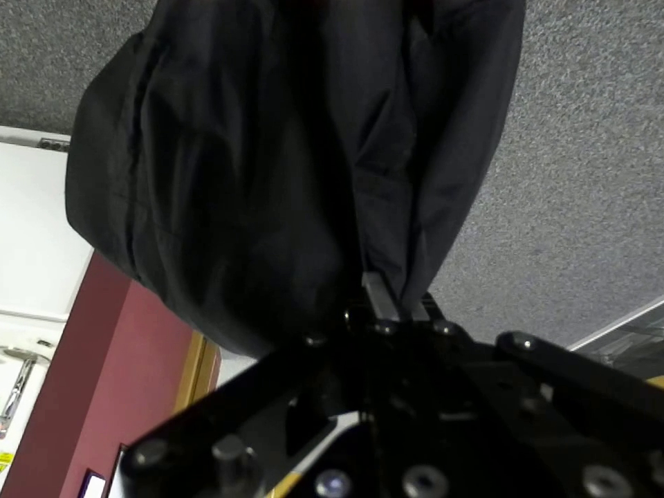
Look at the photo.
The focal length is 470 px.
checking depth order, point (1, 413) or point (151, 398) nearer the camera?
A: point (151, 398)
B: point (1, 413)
B: point (1, 413)

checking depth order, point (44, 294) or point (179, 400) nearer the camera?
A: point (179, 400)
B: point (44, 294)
B: point (44, 294)

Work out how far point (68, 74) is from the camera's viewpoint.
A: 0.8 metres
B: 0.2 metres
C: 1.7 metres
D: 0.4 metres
C: 1.7 metres

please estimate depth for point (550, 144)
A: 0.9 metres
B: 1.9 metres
B: 1.9 metres

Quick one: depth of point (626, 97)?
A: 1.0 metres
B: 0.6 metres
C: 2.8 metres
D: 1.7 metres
D: 1.7 metres

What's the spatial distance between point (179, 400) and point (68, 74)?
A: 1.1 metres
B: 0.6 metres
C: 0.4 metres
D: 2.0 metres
D: 2.0 metres

